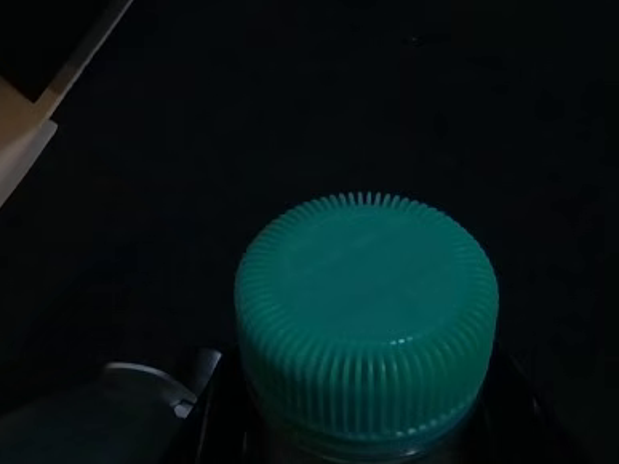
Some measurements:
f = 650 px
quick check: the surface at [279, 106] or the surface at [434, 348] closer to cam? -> The surface at [434, 348]
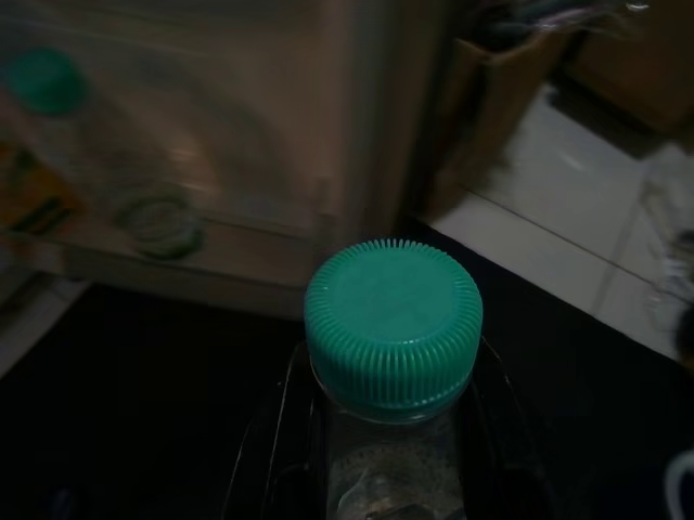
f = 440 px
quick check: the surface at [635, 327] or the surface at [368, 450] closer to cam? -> The surface at [368, 450]
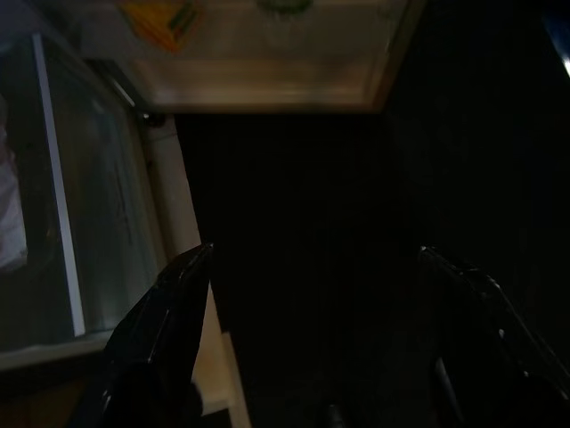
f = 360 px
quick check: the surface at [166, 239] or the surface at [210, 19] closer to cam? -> The surface at [210, 19]
